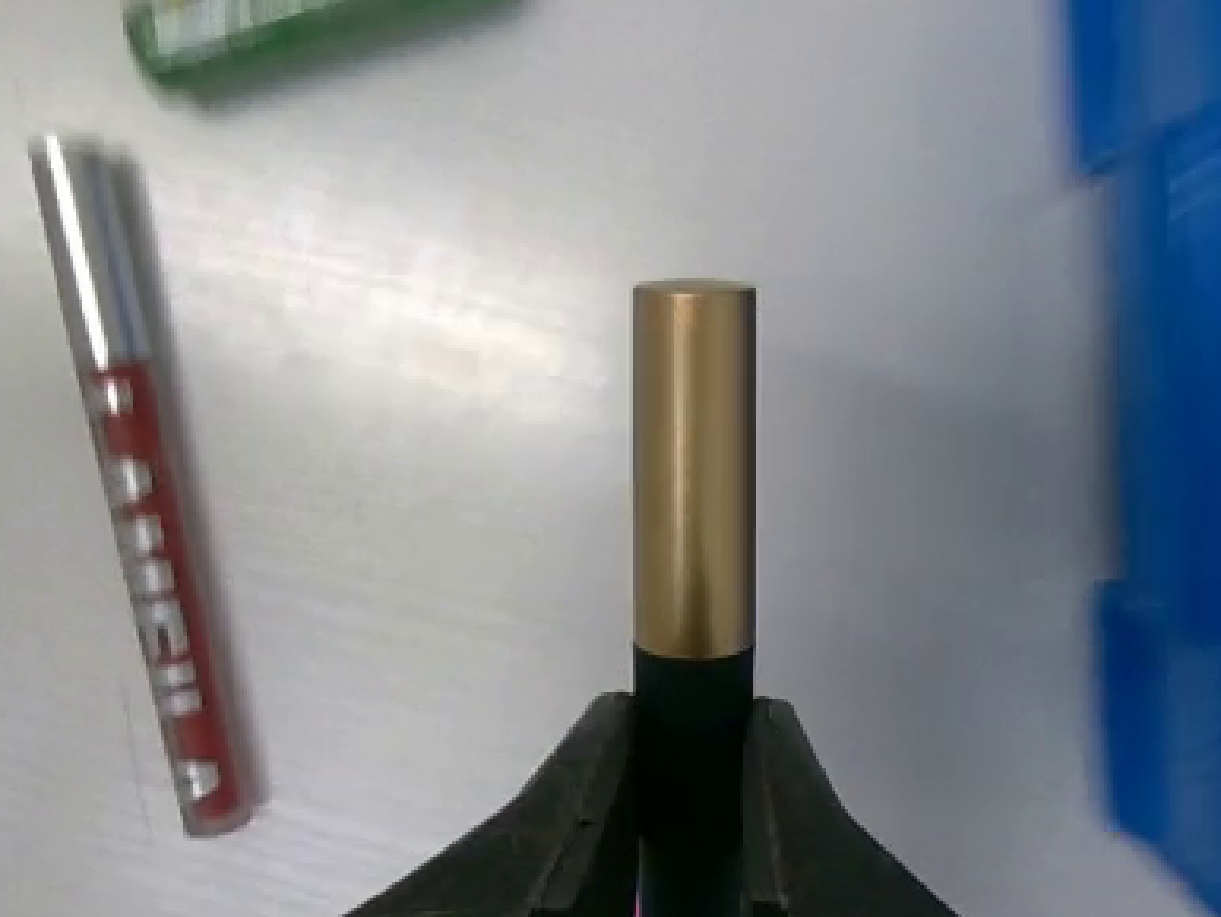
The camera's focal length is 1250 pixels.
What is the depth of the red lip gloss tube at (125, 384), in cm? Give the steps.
Physical size: about 13.2 cm
Endpoints: (72, 140), (223, 829)
Size in the image = sqrt((223 - 72)^2 + (829 - 140)^2) = 705 px
Depth = focal length * physical size / size in the image = 1250 * 13.2 / 705 = 23.4 cm
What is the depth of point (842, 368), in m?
0.244
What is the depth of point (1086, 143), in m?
0.234
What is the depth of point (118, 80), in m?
0.228
